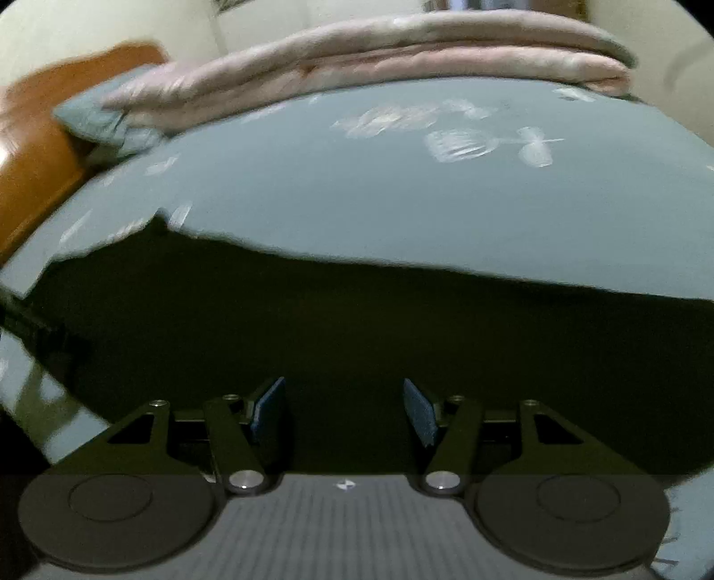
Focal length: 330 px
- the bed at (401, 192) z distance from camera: 328 millimetres
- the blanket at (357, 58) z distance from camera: 718 millimetres
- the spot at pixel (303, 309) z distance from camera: 217 millimetres
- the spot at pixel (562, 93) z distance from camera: 508 millimetres
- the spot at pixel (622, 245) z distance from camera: 211 millimetres
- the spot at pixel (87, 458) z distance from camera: 54 millimetres
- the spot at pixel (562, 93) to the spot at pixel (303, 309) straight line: 749 millimetres
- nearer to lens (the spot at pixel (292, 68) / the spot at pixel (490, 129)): the spot at pixel (490, 129)
